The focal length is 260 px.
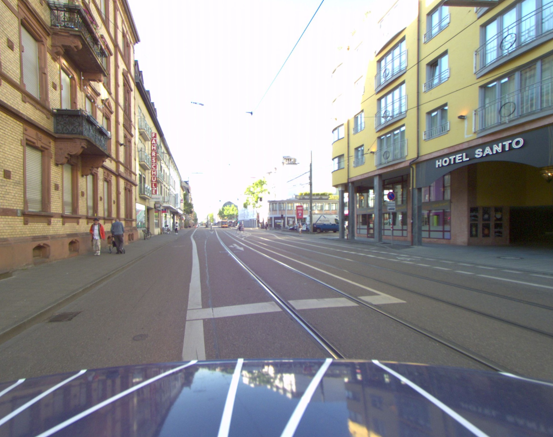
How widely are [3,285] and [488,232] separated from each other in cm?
2250

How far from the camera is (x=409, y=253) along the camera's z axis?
48.8ft

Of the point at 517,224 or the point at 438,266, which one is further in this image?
the point at 517,224

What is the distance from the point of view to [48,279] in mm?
6476

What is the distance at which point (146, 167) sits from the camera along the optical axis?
2304 cm

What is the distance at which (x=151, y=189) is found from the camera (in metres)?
24.2

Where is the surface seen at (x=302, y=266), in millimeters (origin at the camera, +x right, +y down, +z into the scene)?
(872, 1791, 9869)

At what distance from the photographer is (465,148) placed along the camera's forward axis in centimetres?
1412

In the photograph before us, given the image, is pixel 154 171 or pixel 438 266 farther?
pixel 154 171

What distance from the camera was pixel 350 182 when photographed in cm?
2373

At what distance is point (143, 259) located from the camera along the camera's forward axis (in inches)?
460

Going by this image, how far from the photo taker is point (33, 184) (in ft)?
25.2

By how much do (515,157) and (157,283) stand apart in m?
14.6

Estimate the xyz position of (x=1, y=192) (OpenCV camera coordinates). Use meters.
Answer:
(-7.46, -0.71, 6.12)

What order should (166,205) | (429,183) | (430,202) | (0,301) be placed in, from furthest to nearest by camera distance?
(166,205), (430,202), (429,183), (0,301)

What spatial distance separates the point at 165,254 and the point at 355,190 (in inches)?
657

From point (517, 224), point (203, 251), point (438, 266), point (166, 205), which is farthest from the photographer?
point (166, 205)

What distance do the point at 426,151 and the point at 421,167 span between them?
3.02ft

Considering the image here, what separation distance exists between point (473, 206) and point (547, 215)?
1476 cm

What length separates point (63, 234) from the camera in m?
9.17

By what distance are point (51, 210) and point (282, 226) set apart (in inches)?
1572

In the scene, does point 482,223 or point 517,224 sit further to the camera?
point 517,224

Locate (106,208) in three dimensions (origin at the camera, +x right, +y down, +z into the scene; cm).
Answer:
(-1011, -58, 1421)
